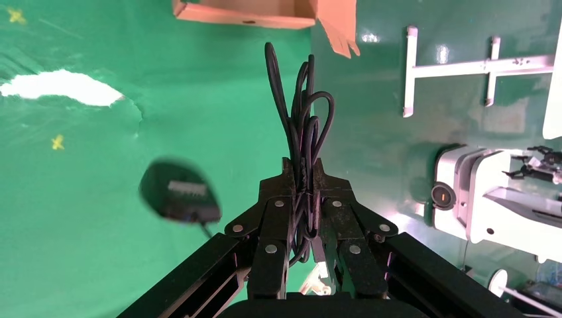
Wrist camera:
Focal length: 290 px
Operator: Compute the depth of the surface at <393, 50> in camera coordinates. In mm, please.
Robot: Around 552 mm.
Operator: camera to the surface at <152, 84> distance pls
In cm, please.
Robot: Around 35.0 cm.
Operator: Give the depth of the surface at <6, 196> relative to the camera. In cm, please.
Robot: Around 30.2 cm.
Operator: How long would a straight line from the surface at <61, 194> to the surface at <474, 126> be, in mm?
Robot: Around 883 mm.
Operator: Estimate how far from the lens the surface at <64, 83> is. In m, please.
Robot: Around 0.308 m.
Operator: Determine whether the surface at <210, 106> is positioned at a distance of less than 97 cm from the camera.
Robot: Yes.
